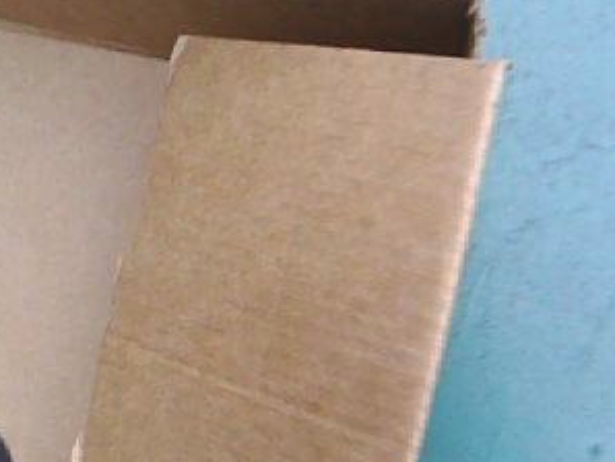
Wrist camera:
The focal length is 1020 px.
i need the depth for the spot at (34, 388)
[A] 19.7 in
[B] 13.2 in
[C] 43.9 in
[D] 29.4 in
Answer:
B
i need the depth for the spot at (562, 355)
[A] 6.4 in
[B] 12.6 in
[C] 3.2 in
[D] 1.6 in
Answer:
B
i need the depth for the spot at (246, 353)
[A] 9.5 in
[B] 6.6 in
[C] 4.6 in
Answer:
A
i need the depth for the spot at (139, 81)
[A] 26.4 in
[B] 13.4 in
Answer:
B
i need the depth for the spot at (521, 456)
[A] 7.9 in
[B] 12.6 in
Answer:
B
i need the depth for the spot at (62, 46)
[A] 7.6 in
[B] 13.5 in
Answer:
B
